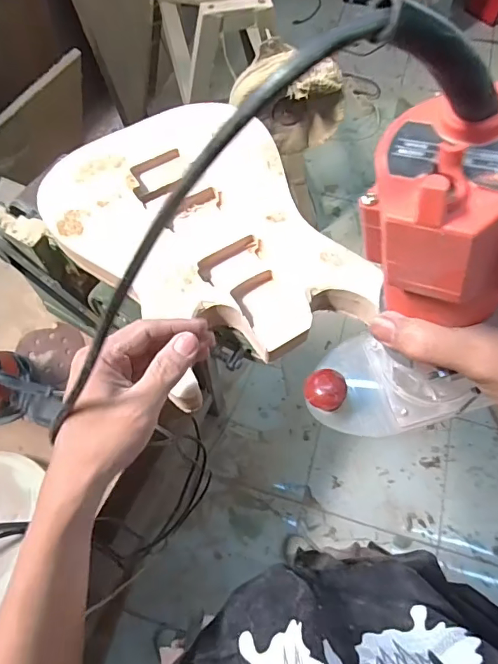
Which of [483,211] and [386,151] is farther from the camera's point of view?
[386,151]

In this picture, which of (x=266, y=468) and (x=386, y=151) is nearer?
(x=386, y=151)

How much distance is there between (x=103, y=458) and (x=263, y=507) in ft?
3.729

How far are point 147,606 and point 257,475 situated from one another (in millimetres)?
452

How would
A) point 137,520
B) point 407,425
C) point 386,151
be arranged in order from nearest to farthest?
point 386,151 → point 407,425 → point 137,520

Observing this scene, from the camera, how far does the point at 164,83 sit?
1791 millimetres

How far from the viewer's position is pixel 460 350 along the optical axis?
237 mm

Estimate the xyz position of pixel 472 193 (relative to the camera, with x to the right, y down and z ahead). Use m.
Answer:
(0.082, -0.051, 0.168)

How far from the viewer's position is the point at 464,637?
297 millimetres

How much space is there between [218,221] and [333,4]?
7.648 ft

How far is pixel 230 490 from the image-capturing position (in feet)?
4.470

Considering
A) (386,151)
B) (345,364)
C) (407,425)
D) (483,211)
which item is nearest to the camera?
(483,211)

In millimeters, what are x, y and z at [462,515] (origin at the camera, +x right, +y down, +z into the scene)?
(616, 530, 1317)

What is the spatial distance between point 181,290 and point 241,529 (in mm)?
1030

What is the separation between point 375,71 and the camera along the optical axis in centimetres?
220.8

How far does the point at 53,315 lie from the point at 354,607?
0.685 m

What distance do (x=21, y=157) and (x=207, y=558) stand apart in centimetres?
120.9

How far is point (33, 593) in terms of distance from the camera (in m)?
0.290

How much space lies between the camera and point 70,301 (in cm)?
63.8

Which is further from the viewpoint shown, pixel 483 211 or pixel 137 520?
pixel 137 520

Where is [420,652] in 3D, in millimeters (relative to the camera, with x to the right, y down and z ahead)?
(115, 215, 305)

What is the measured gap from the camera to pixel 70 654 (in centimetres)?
32.0

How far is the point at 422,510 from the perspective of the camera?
133.7cm
